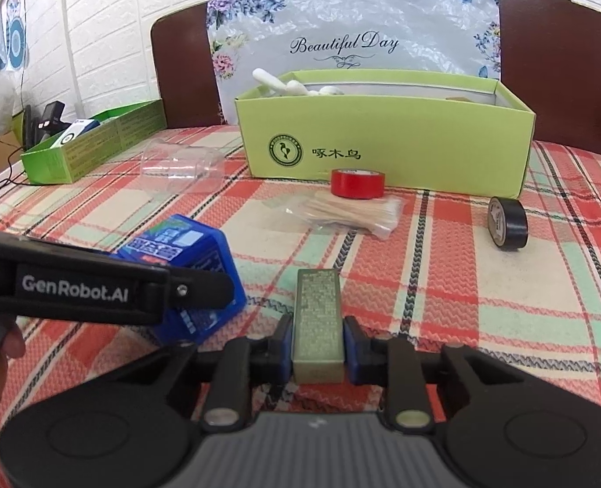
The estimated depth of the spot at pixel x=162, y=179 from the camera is 34.0 centimeters.
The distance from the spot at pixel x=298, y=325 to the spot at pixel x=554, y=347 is 14.2 centimeters.
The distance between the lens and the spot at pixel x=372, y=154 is 28.1 centimeters.
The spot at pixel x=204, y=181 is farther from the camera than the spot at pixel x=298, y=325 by 20.0 centimeters.
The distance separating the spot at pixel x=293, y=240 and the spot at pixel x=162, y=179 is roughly 19.2 centimeters.
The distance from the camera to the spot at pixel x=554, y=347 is 13.3 centimeters.
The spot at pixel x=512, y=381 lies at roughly 6.4 centimeters from the camera.
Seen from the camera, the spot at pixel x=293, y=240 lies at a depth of 24.2 centimeters.
